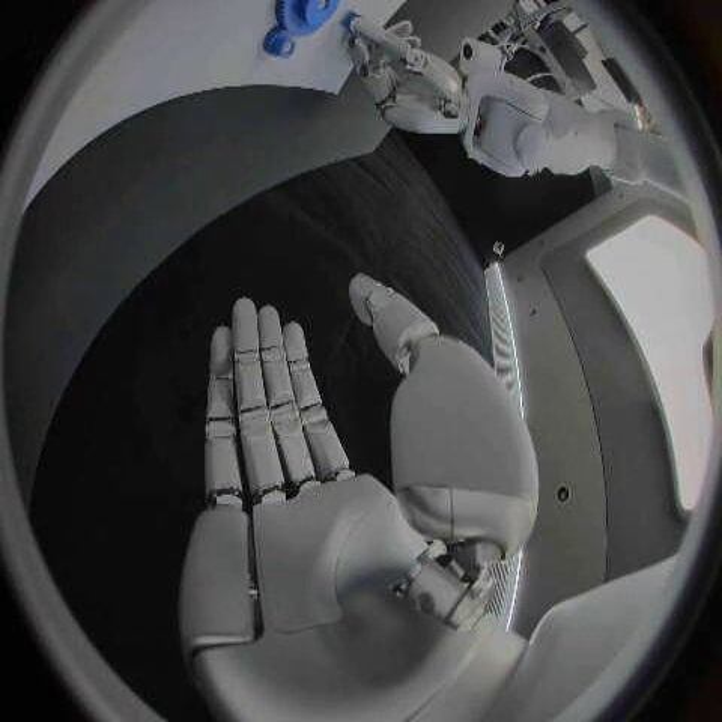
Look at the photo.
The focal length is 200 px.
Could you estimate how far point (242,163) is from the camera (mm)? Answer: 184 mm.
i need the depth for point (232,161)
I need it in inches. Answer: 6.5 in.
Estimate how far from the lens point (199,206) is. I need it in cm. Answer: 17.1 cm.
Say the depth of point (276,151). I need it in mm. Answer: 219 mm.
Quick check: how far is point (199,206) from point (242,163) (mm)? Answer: 69 mm.
